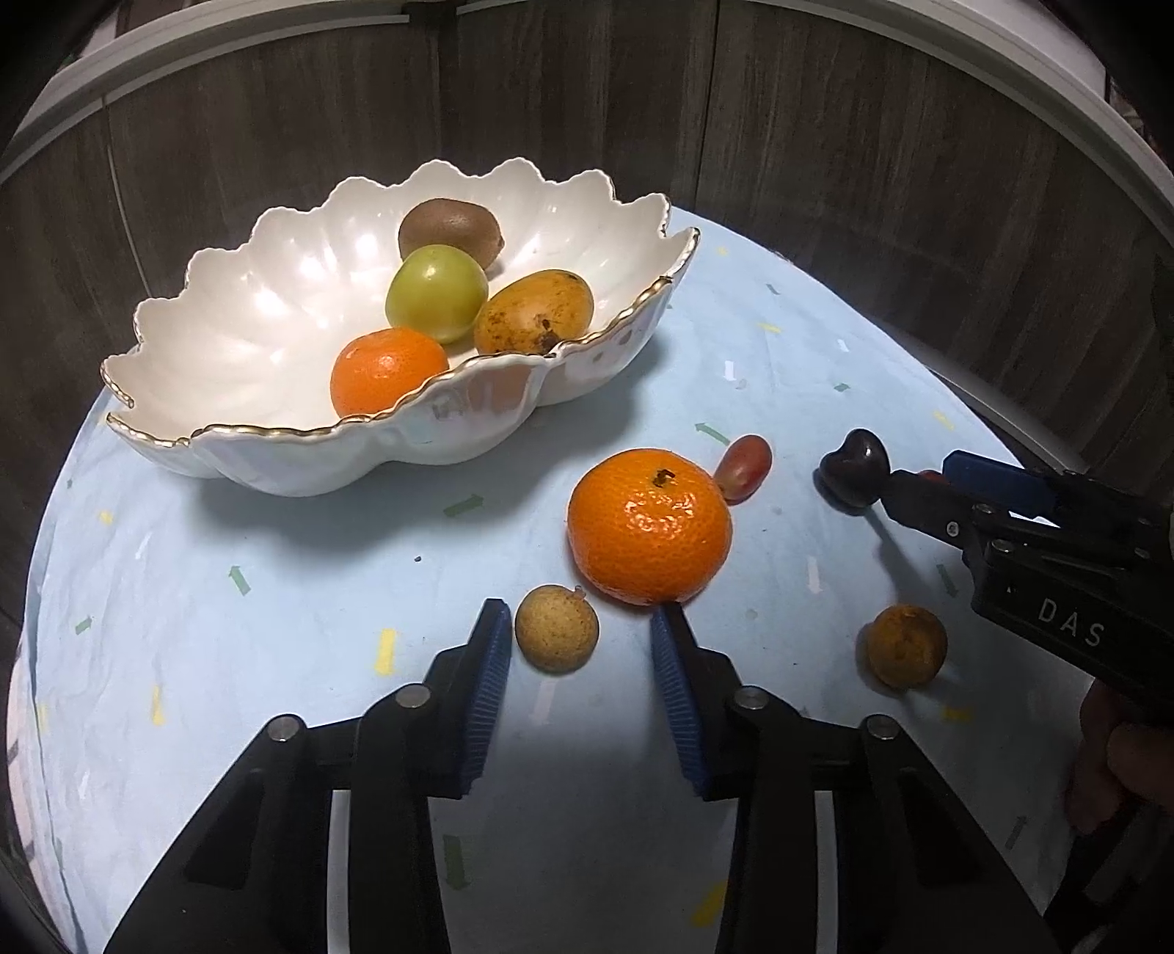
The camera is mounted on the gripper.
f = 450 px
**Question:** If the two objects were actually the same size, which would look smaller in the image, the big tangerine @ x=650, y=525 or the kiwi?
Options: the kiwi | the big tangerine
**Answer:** the kiwi

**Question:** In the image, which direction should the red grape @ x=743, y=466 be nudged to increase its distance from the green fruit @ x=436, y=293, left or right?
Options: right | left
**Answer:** right

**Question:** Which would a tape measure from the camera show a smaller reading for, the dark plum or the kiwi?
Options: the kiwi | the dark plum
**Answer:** the dark plum

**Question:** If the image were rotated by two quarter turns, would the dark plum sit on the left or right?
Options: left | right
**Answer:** left

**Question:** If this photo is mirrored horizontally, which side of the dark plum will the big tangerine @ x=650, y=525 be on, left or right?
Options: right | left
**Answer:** right

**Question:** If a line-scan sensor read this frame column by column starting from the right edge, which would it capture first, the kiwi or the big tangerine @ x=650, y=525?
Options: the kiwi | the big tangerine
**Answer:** the big tangerine

